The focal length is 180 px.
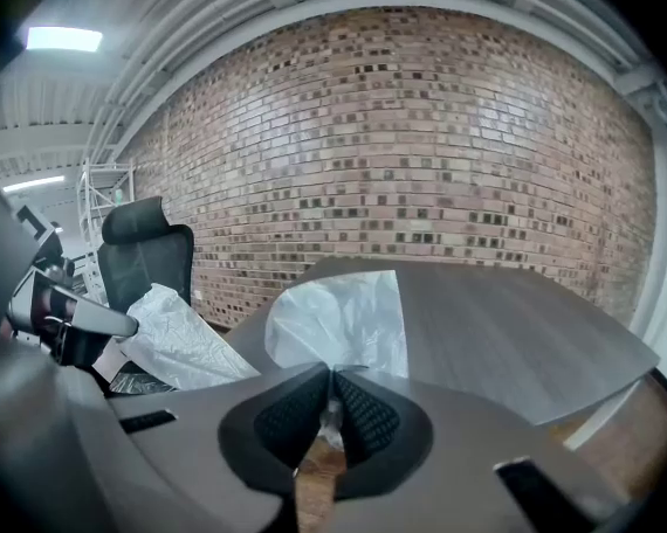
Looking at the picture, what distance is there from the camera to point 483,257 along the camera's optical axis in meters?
0.727

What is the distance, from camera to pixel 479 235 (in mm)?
710

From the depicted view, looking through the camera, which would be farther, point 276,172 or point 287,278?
point 287,278

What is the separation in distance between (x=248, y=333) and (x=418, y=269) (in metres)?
0.660

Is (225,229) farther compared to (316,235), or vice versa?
(225,229)

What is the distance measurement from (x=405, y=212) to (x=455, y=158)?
1.175 feet

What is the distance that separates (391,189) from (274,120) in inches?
29.67

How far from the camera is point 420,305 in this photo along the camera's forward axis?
0.408 m

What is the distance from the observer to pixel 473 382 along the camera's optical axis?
0.594ft

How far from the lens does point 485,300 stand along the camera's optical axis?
0.401 meters

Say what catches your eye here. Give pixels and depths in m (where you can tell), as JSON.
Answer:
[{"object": "brick wall", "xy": [399, 145], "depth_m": 0.703}, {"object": "sheet", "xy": [346, 313]}]

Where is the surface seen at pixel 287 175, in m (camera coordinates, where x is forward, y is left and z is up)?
(0.875, 0.246, 0.492)

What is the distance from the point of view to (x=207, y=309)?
4.504 ft

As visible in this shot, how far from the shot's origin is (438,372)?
0.697 feet

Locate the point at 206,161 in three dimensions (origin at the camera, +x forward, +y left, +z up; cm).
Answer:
(97.2, 88.6, 75.2)

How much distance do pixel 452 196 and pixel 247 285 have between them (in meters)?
1.325

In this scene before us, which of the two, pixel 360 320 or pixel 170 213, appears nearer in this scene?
pixel 360 320

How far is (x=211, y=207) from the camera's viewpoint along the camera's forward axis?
41.73 inches
